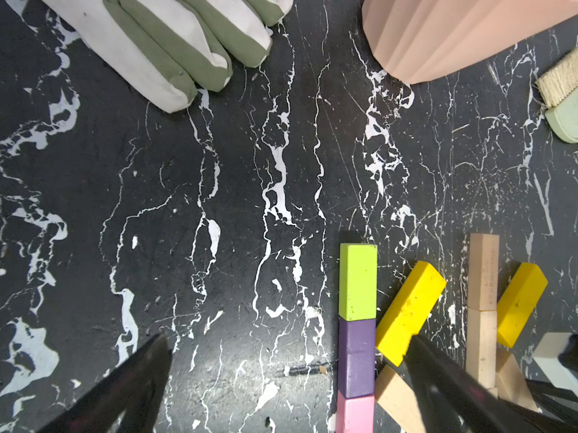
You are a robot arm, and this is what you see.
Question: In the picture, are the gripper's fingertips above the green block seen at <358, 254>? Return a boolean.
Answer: False.

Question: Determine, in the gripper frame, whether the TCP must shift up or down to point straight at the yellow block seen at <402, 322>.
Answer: You'd move down.

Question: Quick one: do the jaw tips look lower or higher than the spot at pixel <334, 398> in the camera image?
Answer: In the camera image, the jaw tips appear higher than the spot at pixel <334, 398>.

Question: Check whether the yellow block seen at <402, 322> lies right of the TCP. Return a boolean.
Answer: true

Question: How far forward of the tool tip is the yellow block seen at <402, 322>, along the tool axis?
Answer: That'd be 9.3cm.

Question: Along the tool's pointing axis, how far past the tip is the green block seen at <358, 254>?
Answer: 10.9cm or so.

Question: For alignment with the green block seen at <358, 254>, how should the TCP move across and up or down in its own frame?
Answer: The gripper should go 5.7cm to the right and 3.8cm down.

